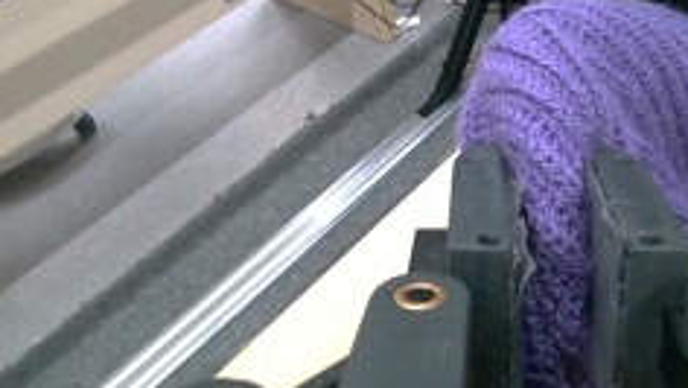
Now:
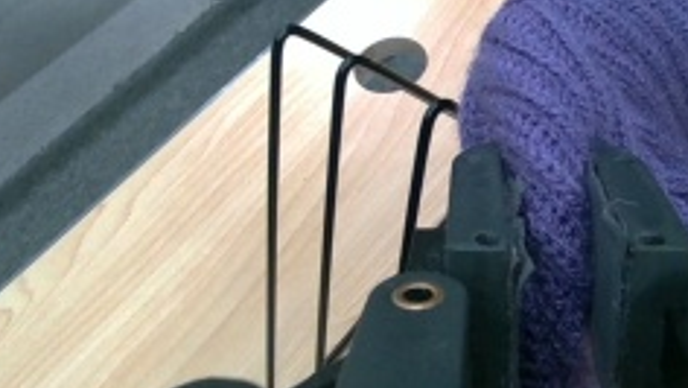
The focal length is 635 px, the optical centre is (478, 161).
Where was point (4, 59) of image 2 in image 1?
[122, 169]
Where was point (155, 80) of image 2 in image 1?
[251, 193]
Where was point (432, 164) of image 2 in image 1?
hidden
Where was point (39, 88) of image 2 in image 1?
[149, 197]
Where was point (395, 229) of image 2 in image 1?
out of view
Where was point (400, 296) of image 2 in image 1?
on the gripper
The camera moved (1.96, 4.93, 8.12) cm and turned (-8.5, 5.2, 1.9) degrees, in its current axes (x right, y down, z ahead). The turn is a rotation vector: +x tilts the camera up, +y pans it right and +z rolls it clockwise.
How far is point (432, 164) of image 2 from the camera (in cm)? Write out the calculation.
In image 1: hidden, so can't triangulate
Estimated depth ≈ 36.9 cm
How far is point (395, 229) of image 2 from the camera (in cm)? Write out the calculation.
In image 1: out of view, so can't triangulate
Estimated depth ≈ 34.7 cm
